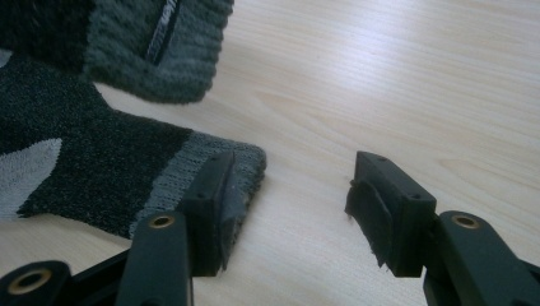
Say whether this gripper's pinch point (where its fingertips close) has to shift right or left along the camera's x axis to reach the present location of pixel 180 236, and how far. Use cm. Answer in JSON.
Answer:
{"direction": "left", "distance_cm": 2.8}

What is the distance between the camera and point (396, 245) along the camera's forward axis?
73 millimetres

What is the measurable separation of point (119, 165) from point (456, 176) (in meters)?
0.22

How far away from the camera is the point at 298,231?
16.7cm

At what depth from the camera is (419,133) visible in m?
0.20

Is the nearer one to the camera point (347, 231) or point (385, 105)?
point (347, 231)

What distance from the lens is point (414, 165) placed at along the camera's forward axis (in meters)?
0.19

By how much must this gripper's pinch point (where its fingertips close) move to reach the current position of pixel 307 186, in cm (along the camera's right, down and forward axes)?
(1.6, 1.6, 6.9)

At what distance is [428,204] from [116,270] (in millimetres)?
76

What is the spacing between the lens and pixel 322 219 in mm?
170

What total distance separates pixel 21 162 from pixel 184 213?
18.6 cm

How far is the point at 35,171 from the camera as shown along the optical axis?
18.2cm

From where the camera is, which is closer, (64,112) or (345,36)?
(64,112)

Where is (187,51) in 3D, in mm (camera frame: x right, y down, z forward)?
(-41, -50, 137)

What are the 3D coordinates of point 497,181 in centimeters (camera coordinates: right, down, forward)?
(14.8, 1.9, 17.8)

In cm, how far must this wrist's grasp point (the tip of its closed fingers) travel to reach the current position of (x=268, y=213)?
6.9

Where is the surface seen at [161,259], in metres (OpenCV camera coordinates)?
(-0.021, 0.021, 0.054)

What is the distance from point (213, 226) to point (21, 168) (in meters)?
0.19

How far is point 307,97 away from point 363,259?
0.411ft

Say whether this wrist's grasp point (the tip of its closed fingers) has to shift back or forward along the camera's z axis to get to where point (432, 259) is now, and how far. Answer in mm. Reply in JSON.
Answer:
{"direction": "back", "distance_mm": 44}

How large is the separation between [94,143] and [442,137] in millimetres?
244

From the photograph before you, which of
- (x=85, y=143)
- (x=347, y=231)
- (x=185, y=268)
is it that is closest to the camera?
(x=185, y=268)

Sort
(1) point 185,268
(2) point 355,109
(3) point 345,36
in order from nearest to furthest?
(1) point 185,268, (2) point 355,109, (3) point 345,36

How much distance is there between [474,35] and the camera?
0.25 meters

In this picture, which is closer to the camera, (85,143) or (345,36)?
(85,143)

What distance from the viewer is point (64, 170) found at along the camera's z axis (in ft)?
0.58

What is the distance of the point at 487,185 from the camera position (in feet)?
0.58
